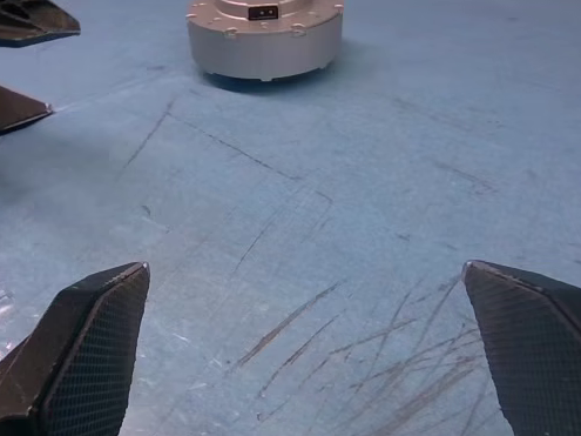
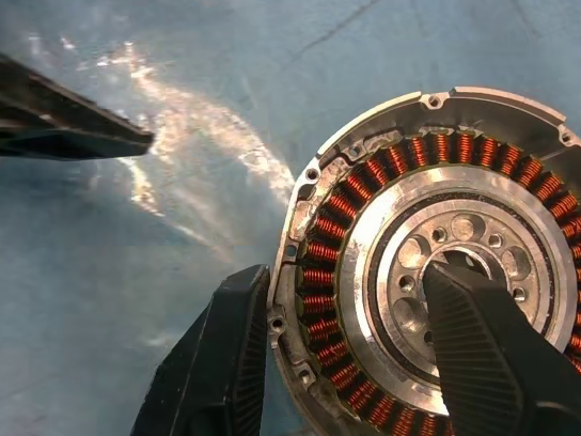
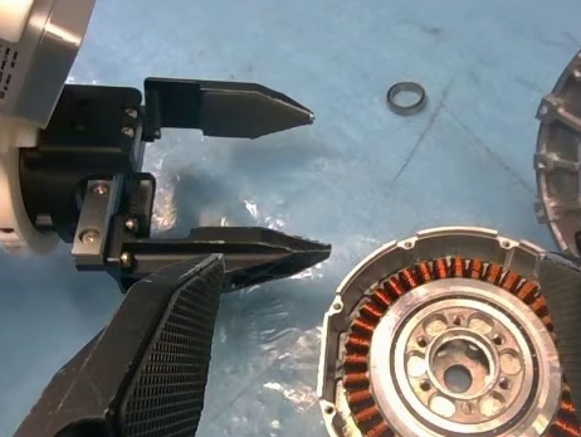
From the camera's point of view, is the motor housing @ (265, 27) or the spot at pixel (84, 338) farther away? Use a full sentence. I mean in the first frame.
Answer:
Of the spot at pixel (84, 338) and the motor housing @ (265, 27), the camera is farther from the motor housing @ (265, 27).
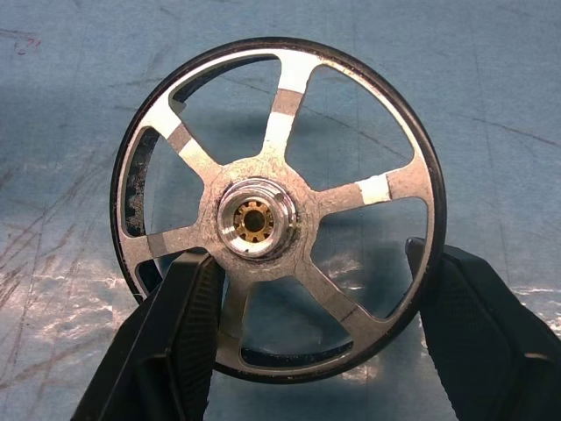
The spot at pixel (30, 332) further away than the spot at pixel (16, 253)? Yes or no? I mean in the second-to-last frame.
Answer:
yes
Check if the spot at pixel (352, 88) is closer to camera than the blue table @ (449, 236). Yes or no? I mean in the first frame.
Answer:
no
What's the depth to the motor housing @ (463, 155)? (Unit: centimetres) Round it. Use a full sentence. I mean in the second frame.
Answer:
The camera is separated from the motor housing @ (463, 155) by 11 centimeters.
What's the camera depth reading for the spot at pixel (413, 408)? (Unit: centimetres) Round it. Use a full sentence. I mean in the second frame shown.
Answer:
The distance between the lens and the spot at pixel (413, 408) is 10 centimeters.
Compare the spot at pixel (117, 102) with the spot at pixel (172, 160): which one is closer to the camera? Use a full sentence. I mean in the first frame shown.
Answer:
Comparing the spot at pixel (117, 102) and the spot at pixel (172, 160), the smaller distance from the camera belongs to the spot at pixel (172, 160).
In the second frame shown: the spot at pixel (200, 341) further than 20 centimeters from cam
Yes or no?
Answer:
no
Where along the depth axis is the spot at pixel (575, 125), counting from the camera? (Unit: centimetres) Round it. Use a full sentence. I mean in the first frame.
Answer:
The distance from the camera to the spot at pixel (575, 125) is 24 centimeters.
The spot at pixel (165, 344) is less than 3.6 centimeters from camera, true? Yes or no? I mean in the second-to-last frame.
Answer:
no
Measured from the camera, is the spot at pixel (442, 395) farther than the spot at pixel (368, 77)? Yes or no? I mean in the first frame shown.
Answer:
no
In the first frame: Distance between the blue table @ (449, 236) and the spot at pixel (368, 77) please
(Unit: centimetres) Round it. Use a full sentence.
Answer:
The segment joining the blue table @ (449, 236) and the spot at pixel (368, 77) has a length of 14 centimeters.
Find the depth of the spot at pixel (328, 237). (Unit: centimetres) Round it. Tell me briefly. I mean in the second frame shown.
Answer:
The spot at pixel (328, 237) sits 11 centimeters from the camera.
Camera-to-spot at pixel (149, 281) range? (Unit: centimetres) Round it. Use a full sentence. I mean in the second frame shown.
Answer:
The spot at pixel (149, 281) appears at a camera distance of 12 centimeters.
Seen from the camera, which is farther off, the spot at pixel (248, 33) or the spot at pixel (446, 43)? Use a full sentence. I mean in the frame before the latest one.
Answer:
Between the spot at pixel (446, 43) and the spot at pixel (248, 33), the one that lies farther from the camera is the spot at pixel (248, 33).
